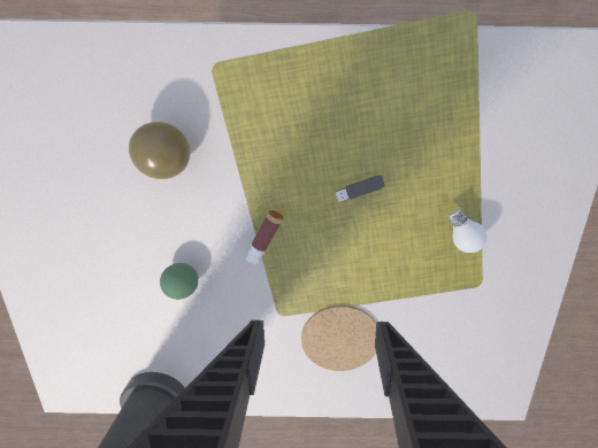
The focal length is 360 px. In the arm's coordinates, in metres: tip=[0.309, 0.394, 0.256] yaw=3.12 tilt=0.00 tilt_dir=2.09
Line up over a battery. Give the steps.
Battery: at (263, 237)
Going straight down, the gripper lands at: (321, 166)
Gap right in the picture ≈ -0.063 m
Gap up in the picture ≈ -0.076 m
Picture right, in the arm's axes = (cos(yaw), sin(yaw)) = (cos(3.12), sin(3.12)) = (-1.000, 0.022)
Picture up, in the arm's axes = (-sin(yaw), cos(yaw)) = (-0.022, -1.000)
Move = gap right × picture right + gap up × picture up = -0.063 × (-1.000, 0.022) + (-0.076) × (-0.022, -1.000) = (0.065, 0.075) m
New position = tip + move = (0.309, 0.394) + (0.065, 0.075) = (0.374, 0.469) m
Distance to move = √(0.065² + 0.075²) = 0.099 m
Already lined up (within 0.02 m)? 0.099 ≥ 0.02, so no
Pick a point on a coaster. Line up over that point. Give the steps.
Coaster: at (339, 338)
Going straight down, the gripper lands at: (321, 166)
Gap right in the picture ≈ 0.026 m
Gap up in the picture ≈ -0.227 m
Picture right, in the arm's axes = (cos(yaw), sin(yaw)) = (cos(3.12), sin(3.12)) = (-1.000, 0.022)
Picture up, in the arm's axes = (-sin(yaw), cos(yaw)) = (-0.022, -1.000)
Move = gap right × picture right + gap up × picture up = 0.026 × (-1.000, 0.022) + (-0.227) × (-0.022, -1.000) = (-0.021, 0.228) m
New position = tip + move = (0.309, 0.394) + (-0.021, 0.228) = (0.288, 0.622) m
Distance to move = √((-0.021)² + 0.228²) = 0.229 m
Already lined up (within 0.02 m)? 0.229 ≥ 0.02, so no
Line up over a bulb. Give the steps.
Bulb: at (466, 231)
Going straight down, the gripper lands at: (321, 166)
Gap right in the picture ≈ 0.157 m
Gap up in the picture ≈ -0.063 m
Picture right, in the arm's axes = (cos(yaw), sin(yaw)) = (cos(3.12), sin(3.12)) = (-1.000, 0.022)
Picture up, in the arm's axes = (-sin(yaw), cos(yaw)) = (-0.022, -1.000)
Move = gap right × picture right + gap up × picture up = 0.157 × (-1.000, 0.022) + (-0.063) × (-0.022, -1.000) = (-0.156, 0.066) m
New position = tip + move = (0.309, 0.394) + (-0.156, 0.066) = (0.153, 0.460) m
Distance to move = √((-0.156)² + 0.066²) = 0.169 m
Already lined up (within 0.02 m)? 0.169 ≥ 0.02, so no
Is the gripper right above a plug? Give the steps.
Plug: at (360, 188)
Going straight down, the gripper lands at: (321, 166)
Gap right in the picture ≈ 0.043 m
Gap up in the picture ≈ -0.022 m
Picture right, in the arm's axes = (cos(yaw), sin(yaw)) = (cos(3.12), sin(3.12)) = (-1.000, 0.022)
Picture up, in the arm's axes = (-sin(yaw), cos(yaw)) = (-0.022, -1.000)
Move = gap right × picture right + gap up × picture up = 0.043 × (-1.000, 0.022) + (-0.022) × (-0.022, -1.000) = (-0.043, 0.023) m
New position = tip + move = (0.309, 0.394) + (-0.043, 0.023) = (0.266, 0.417) m
Distance to move = √((-0.043)² + 0.023²) = 0.049 m
Lined up (within 0.02 m)? 0.049 ≥ 0.02, so no
